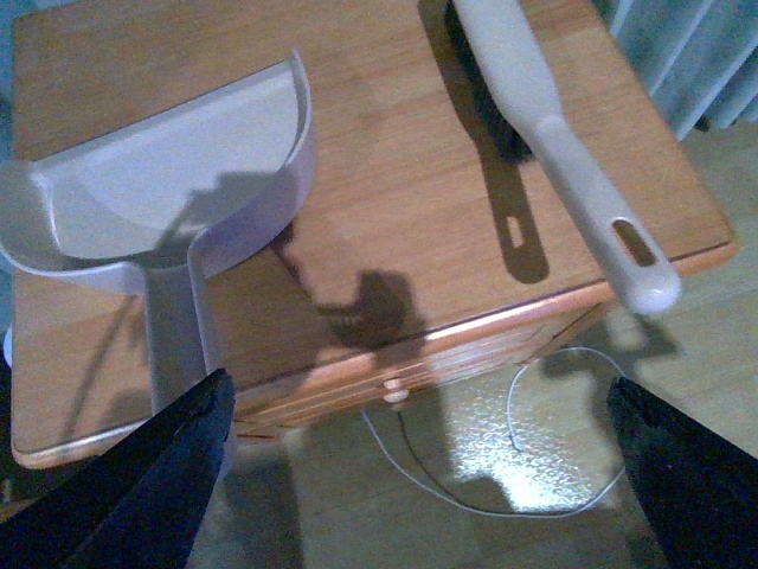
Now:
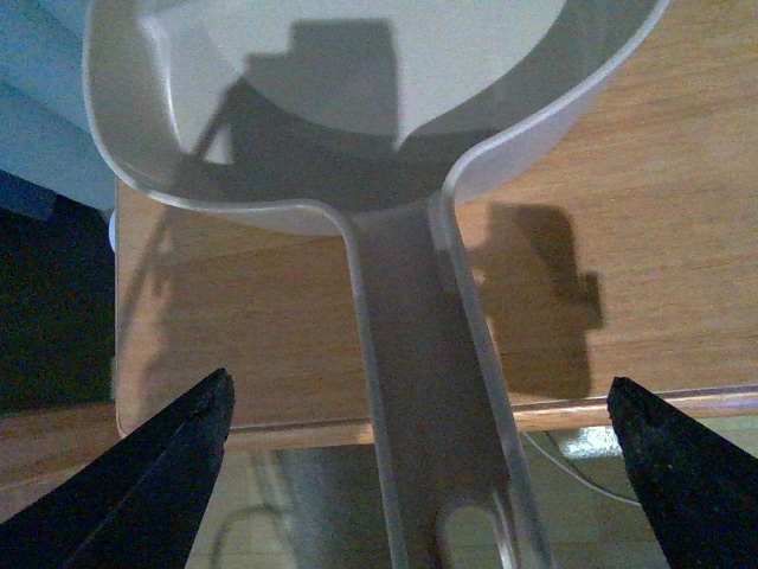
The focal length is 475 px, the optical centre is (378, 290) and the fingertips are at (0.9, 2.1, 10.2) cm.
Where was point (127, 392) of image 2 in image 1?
[21, 421]
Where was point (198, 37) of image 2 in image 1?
[72, 184]
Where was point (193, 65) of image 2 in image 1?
[69, 201]
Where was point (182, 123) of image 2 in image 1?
[62, 238]
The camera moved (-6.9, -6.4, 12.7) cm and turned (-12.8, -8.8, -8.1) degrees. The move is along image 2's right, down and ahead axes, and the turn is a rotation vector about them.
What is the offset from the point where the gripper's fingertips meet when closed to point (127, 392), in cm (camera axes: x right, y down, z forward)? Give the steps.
Same point in image 1: (21, 421)
Lens distortion: small
With the camera's turn undone = (21, 421) rotated by (12.8, 8.8, 8.1) degrees = (125, 265)
Parallax in y = 265 - 392 = -127 px
Pixels from centre = 265 - 290 = -25 px
Depth = (focal length * move down - pixels from centre * move ahead) / parallax = (475 * (-6.4) - (-25) * 12.7) / (-127) = (-3040 - (-317.5)) / (-127) = -2722.5 / (-127) = 21.4 cm
Right of the camera = (x - centre x) * depth / focal length = (127 - 378) * 21.4 / 475 = -11.3 cm
Down from the camera = (y - centre y) * depth / focal length = (392 - 290) * 21.4 / 475 = 4.6 cm
From the fingertips = (right, down, depth) - fingertips = (-11.3, 4.6, 21.4) - (0.9, 2.1, 10.2) = (-12.2, 2.5, 11.2) cm
Would the fingertips close on that exact spot? no
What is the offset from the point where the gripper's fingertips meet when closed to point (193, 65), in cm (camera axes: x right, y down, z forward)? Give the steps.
Same point in image 1: (69, 201)
Lens distortion: small, but the parallax is too slight for a reliable depth
Depth by eye: about 22.3 cm
Right of the camera: about -8.8 cm
Down from the camera: about -10.7 cm
From the fingertips = (right, down, depth) - fingertips = (-8.8, -10.7, 22.3) - (0.9, 2.1, 10.2) = (-9.7, -12.8, 12.1) cm
Would the fingertips close on that exact spot? no
